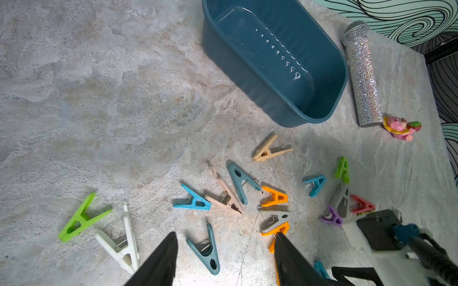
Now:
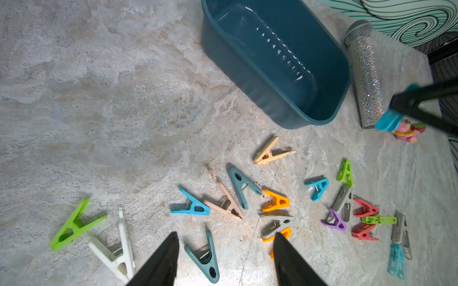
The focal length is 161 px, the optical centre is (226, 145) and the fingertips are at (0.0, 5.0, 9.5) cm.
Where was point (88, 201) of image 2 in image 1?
[94, 196]
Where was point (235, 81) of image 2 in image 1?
[235, 81]
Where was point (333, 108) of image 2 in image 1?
[330, 107]
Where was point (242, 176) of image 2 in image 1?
[242, 172]
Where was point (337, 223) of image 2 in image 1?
[334, 219]
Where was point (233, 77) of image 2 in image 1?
[232, 77]
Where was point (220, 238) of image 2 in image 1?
[221, 232]
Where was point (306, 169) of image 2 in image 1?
[304, 166]
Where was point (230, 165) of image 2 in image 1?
[230, 162]
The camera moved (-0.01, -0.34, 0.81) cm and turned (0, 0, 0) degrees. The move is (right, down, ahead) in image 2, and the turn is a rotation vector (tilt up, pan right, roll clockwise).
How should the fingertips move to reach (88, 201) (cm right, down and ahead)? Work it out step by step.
Match in image 1: (94, 196)
Lens distortion: small
Corrected for the turn = (94, 196) rotated by (0, 0, 0) degrees = (94, 196)
Parallax in x = 94 − 88 = 6 px, too small to triangulate
Depth by eye ≈ 17.5 cm
Right of the camera ≈ -15.0 cm
Down from the camera ≈ 5.8 cm
From the fingertips = (right, down, depth) − fingertips = (-15.0, 5.8, 17.5) − (0.0, 5.0, 9.5) = (-15.0, 0.8, 8.0) cm
Would closing now pinch that exact spot? no
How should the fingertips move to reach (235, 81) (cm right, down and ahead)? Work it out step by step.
Match in image 1: (235, 81)
Lens distortion: small
Corrected for the turn = (235, 81) rotated by (0, 0, 0) degrees = (235, 81)
Parallax in x = 235 − 235 = 0 px, too small to triangulate
Depth by eye ≈ 25.5 cm
Right of the camera ≈ 1.5 cm
Down from the camera ≈ -9.5 cm
From the fingertips = (right, down, depth) − fingertips = (1.5, -9.5, 25.5) − (0.0, 5.0, 9.5) = (1.5, -14.5, 16.0) cm
Would closing now pinch that exact spot? no
